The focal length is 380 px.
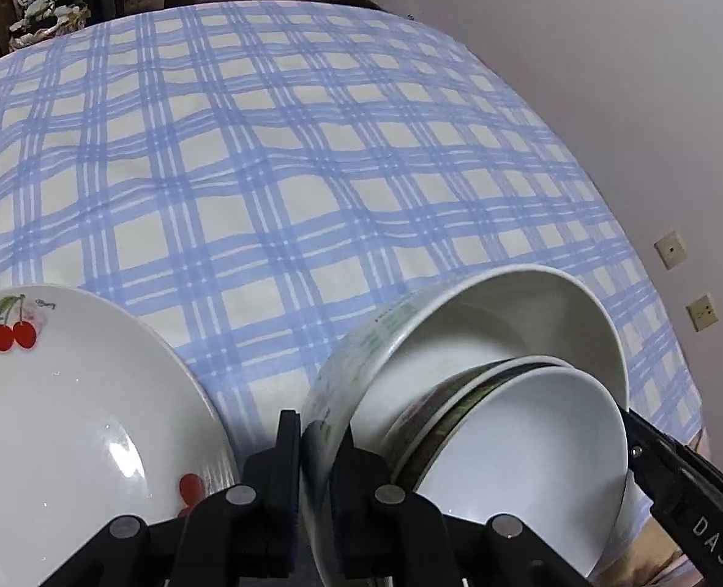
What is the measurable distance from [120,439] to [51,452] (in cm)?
3.9

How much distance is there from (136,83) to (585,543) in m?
0.413

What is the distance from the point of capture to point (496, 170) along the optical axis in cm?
30.4

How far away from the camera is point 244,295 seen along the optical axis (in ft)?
0.611

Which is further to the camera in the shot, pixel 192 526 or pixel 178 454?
pixel 178 454

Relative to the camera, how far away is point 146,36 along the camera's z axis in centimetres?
27.1

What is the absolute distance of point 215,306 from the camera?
0.180 m

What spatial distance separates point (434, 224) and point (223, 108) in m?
0.174

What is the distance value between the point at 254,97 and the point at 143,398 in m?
0.232

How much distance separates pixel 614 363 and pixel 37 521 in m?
0.276

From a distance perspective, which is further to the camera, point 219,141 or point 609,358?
point 219,141

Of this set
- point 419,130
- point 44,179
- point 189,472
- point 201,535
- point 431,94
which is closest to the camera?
point 201,535

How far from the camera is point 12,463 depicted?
0.104 meters

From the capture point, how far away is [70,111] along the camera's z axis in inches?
8.09

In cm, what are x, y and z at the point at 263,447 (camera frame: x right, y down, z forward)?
(-4.4, 7.1, 15.9)

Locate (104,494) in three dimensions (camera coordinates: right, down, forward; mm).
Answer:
(-110, 87, 118)

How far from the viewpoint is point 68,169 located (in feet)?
0.591

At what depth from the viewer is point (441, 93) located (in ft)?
1.111

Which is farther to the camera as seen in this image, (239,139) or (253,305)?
(239,139)

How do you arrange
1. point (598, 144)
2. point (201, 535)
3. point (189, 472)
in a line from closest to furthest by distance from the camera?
point (201, 535) → point (189, 472) → point (598, 144)

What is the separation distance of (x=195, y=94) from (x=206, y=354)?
20.5 cm

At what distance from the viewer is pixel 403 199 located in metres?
0.248

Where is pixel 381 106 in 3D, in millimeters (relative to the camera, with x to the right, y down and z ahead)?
(20, -160, 294)
